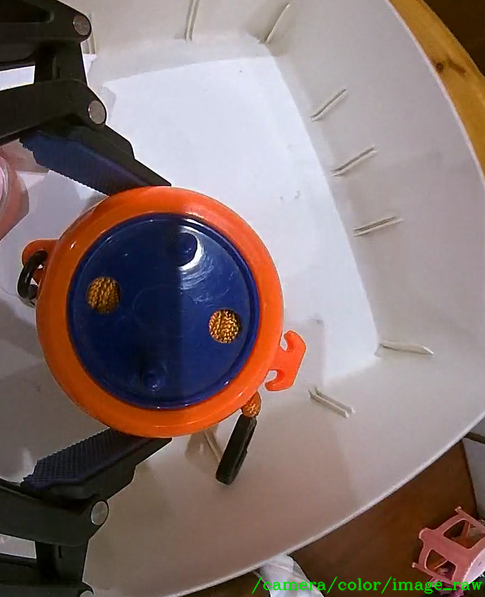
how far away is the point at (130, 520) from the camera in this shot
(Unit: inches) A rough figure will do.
Maybe 4 inches.

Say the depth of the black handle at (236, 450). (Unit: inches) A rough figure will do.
The depth is 5 inches.

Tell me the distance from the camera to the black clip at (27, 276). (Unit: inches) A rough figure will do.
I'd say 3 inches.

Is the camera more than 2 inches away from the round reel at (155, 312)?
yes

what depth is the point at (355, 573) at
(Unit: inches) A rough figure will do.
Around 37 inches.

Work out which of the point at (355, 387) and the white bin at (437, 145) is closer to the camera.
It's the white bin at (437, 145).

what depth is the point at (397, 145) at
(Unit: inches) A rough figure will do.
Approximately 5 inches.

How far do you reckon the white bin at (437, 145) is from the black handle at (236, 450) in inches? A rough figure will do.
6 inches

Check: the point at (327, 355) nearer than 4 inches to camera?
no

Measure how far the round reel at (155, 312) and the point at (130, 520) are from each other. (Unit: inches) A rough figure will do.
It's about 3 inches.

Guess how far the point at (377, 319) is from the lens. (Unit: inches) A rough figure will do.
7 inches from the camera.

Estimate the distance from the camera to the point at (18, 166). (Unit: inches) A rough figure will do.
Maybe 5 inches.

